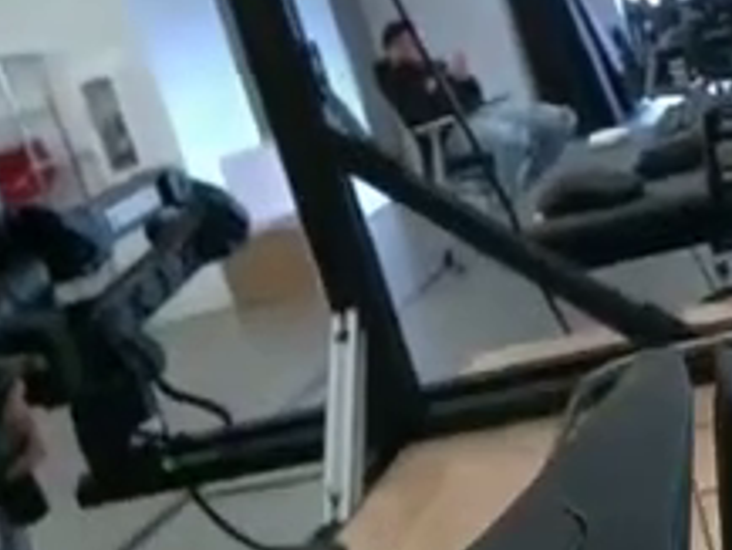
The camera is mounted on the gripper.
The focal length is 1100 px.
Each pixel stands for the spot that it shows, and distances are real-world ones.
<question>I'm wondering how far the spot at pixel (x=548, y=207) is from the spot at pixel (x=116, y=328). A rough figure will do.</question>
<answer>48 cm</answer>
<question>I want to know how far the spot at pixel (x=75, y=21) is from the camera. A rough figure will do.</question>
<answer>584 cm</answer>
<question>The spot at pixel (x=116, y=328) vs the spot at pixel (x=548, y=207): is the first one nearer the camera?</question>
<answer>yes</answer>
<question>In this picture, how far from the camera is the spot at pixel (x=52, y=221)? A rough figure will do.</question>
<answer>81 cm</answer>
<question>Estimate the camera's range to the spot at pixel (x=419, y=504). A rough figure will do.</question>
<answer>73 cm</answer>
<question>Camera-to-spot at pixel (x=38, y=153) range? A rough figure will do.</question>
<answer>597 cm</answer>
